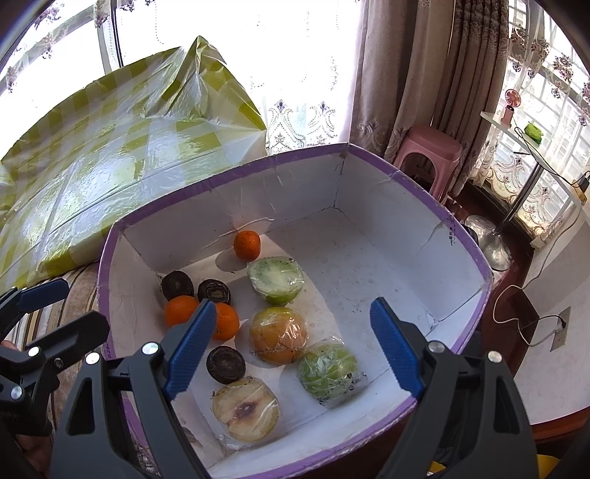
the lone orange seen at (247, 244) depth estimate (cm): 27
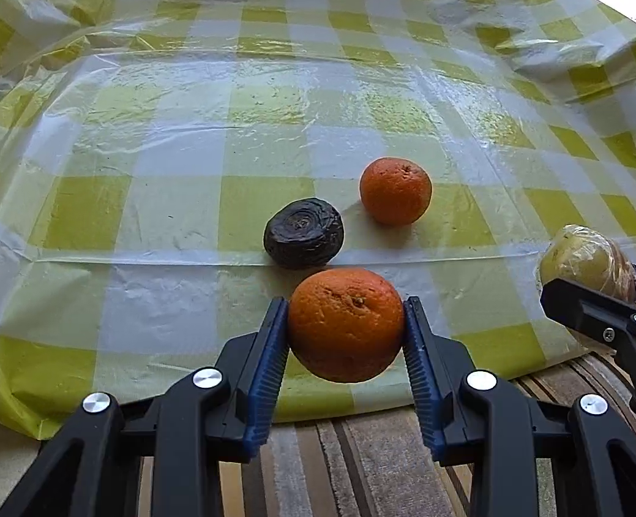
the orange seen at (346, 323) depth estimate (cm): 10
